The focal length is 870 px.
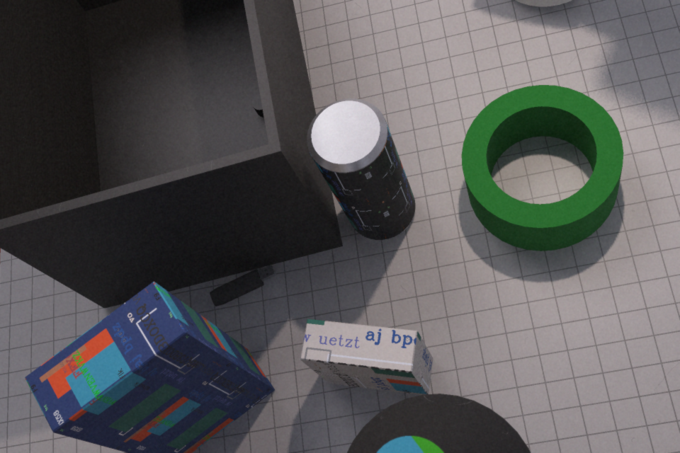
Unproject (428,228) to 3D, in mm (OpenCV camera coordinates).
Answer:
(68, 2, 666)

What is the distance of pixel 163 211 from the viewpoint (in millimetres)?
566

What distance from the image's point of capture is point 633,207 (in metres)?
0.637

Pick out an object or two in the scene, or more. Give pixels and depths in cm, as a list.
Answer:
- box (149, 379): 50.6 cm

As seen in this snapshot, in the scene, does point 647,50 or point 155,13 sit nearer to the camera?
point 647,50

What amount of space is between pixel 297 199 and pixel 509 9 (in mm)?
267

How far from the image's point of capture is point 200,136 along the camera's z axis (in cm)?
73.8

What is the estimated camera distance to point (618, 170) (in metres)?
0.599

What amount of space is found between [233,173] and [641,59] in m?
0.344

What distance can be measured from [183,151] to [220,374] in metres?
0.240

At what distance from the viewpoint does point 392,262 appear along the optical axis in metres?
0.663

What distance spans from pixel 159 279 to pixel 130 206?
13.1 cm

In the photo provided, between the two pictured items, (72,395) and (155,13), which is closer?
(72,395)

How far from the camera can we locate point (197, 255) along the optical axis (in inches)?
25.21

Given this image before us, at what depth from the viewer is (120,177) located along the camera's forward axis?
0.741m

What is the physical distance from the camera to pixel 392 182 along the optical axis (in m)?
0.594

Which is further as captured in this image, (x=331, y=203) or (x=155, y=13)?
(x=155, y=13)

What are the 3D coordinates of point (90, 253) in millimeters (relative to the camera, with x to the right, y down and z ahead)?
(-172, 19, 604)
